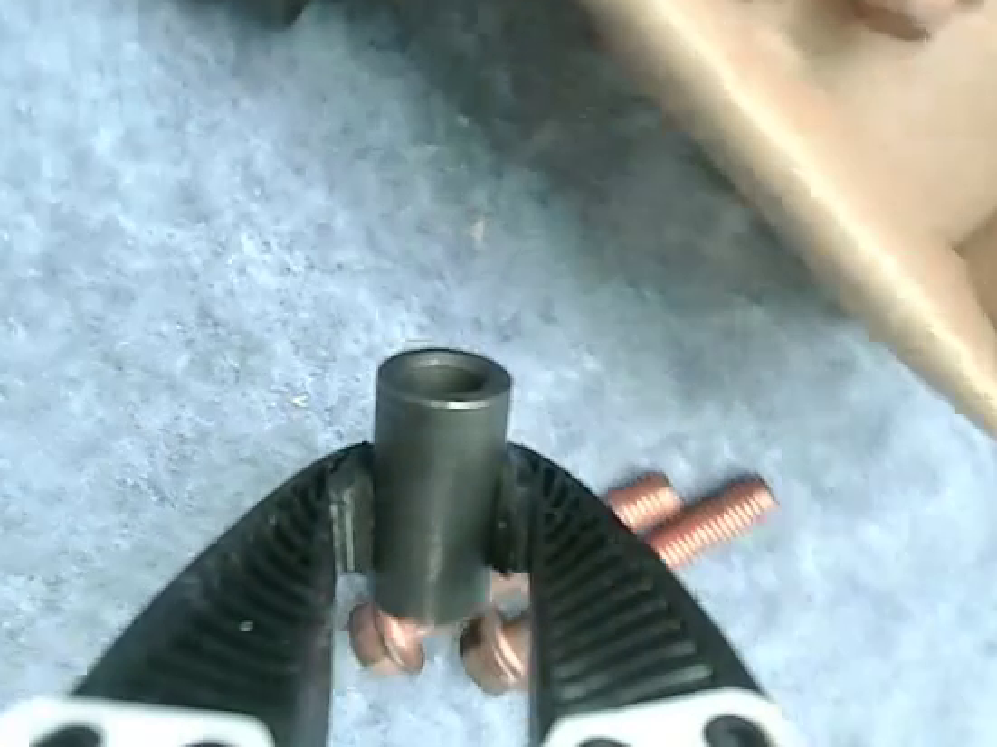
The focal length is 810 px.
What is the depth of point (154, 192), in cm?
14.4
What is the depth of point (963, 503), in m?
0.17
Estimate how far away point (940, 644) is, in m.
0.18
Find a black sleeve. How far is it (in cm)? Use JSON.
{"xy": [438, 494], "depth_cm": 10.9}
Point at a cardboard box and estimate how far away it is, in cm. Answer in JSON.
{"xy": [755, 151], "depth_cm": 9.3}
